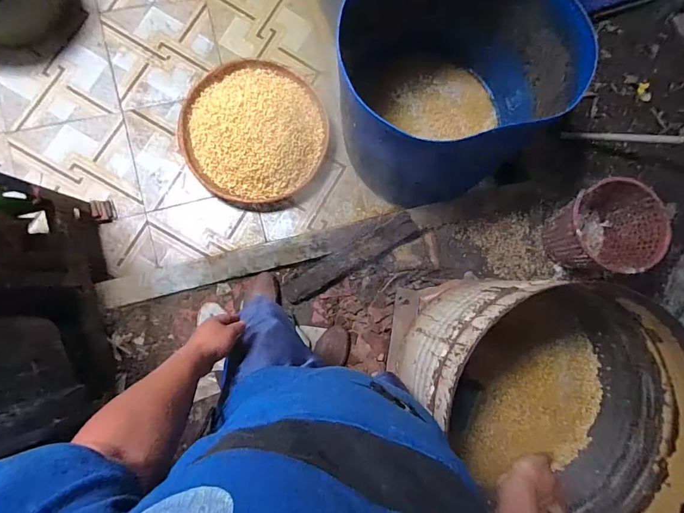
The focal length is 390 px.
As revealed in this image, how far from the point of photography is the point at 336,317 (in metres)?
1.354

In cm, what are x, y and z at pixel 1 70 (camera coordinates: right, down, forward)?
(-125.6, -68.6, 147.2)

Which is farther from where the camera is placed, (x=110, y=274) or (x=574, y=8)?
(x=110, y=274)

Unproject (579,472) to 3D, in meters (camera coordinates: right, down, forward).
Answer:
(0.632, 0.572, 1.014)

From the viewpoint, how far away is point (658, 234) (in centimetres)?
114.6

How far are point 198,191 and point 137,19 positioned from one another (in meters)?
0.715

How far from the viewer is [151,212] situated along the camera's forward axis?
1.471m

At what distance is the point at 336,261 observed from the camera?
134.6cm

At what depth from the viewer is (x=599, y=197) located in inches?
51.93

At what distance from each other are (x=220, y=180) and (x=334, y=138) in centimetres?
46.6

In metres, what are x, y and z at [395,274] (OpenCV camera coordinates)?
(0.185, 0.063, 1.328)

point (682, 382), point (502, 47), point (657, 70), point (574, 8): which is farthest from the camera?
point (657, 70)

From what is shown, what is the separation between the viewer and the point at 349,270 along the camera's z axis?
52.94 inches

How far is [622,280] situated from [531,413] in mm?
747

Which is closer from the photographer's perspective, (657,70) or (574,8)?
(574,8)

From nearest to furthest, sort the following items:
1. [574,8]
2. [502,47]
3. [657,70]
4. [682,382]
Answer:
[682,382] → [574,8] → [502,47] → [657,70]

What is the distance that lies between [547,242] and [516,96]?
0.518 metres

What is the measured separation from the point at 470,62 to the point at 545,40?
0.327 m

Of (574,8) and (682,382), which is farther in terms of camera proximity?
(574,8)

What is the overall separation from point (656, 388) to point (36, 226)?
5.580 ft

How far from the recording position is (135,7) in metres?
1.515

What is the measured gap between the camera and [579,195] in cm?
113.8

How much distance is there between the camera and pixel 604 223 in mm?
1315
